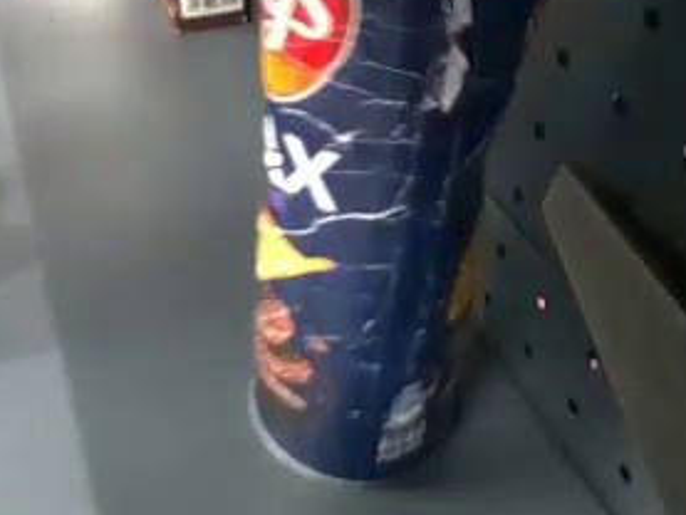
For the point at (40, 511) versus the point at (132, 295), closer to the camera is the point at (40, 511).
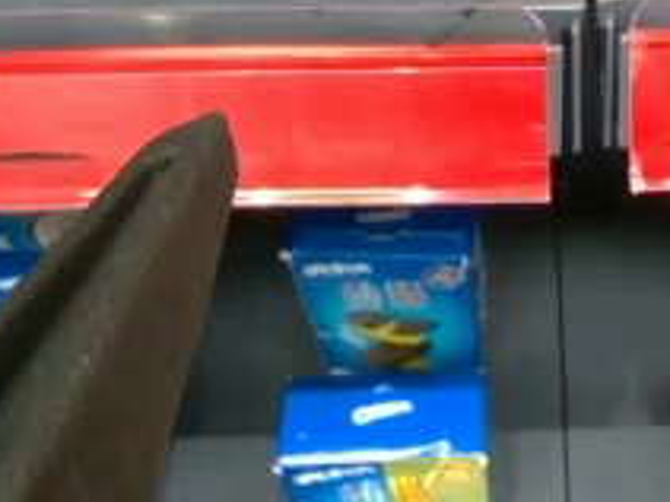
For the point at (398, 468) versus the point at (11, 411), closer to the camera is the point at (11, 411).
